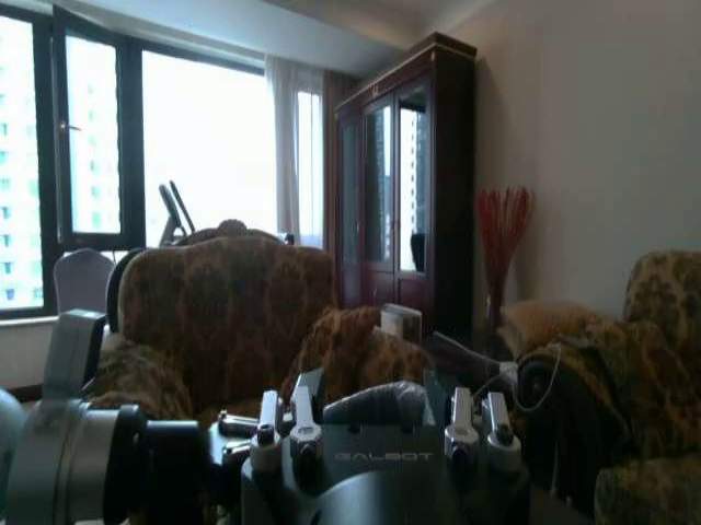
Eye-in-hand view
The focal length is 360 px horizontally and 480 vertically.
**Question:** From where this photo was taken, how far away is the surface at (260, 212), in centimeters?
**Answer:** Approximately 383.8 centimeters.

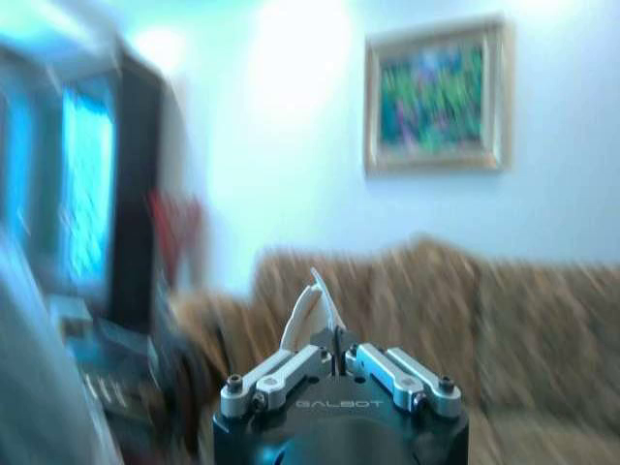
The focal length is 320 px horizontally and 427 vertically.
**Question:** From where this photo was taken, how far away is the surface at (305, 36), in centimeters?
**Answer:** Approximately 229.1 centimeters.

